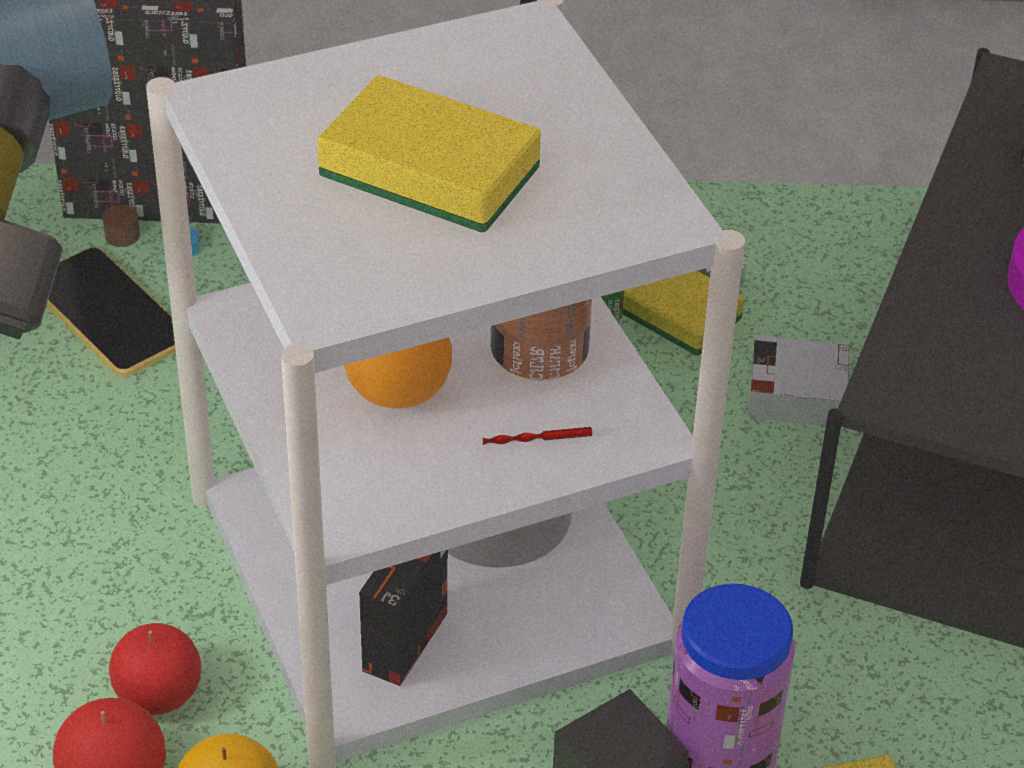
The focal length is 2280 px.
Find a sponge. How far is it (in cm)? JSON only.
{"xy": [429, 153], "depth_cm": 134.3}
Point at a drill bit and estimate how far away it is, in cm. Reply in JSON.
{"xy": [542, 435], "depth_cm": 146.6}
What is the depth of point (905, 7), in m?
3.297
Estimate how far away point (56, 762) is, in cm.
146.8
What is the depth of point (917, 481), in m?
1.710
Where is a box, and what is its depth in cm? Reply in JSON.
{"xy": [402, 614], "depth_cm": 150.6}
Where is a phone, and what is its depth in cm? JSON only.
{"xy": [111, 312], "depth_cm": 182.9}
